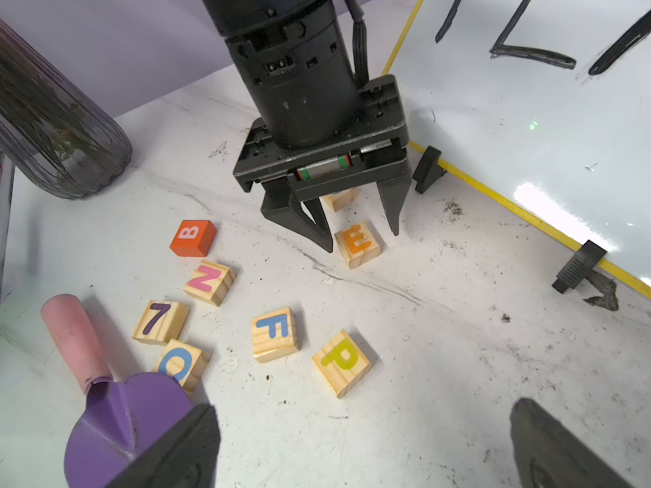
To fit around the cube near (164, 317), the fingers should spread 0.032 m.
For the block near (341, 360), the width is 0.029 m.
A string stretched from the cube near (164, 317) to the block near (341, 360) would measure 0.148 m.
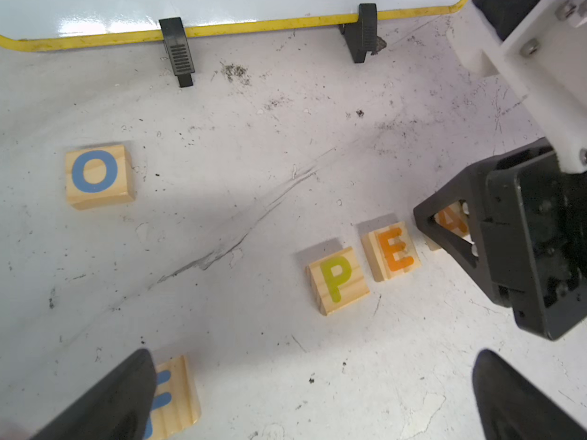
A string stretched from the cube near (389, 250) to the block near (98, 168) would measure 0.179 m.
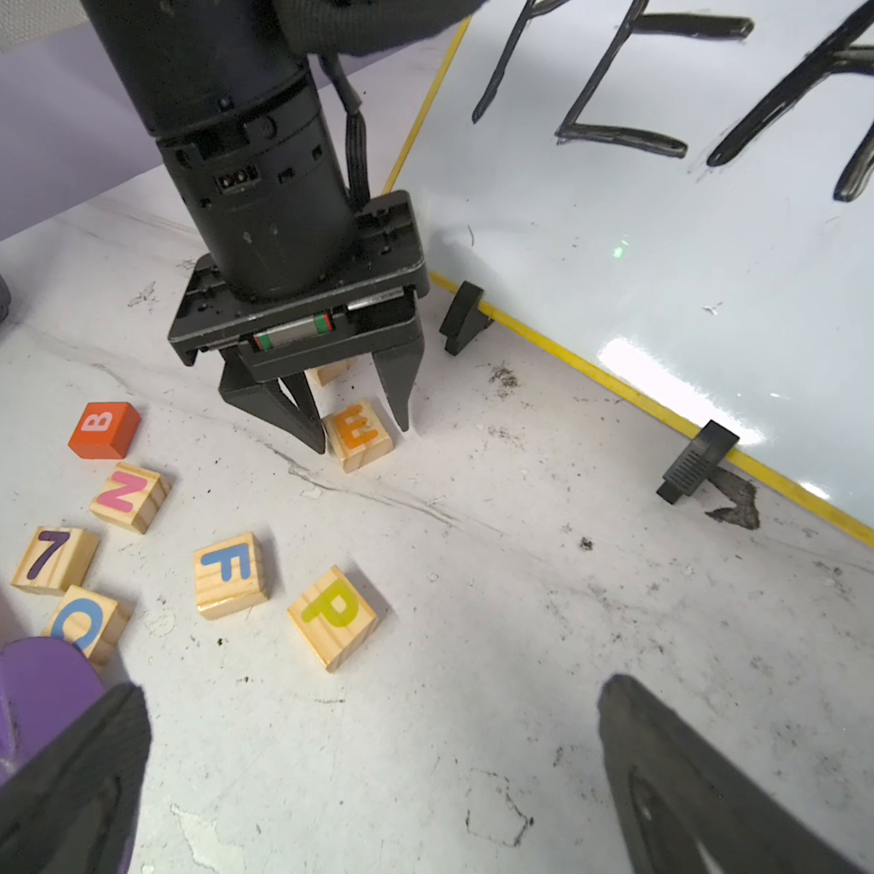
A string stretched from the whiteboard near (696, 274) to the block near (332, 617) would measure 0.220 m.
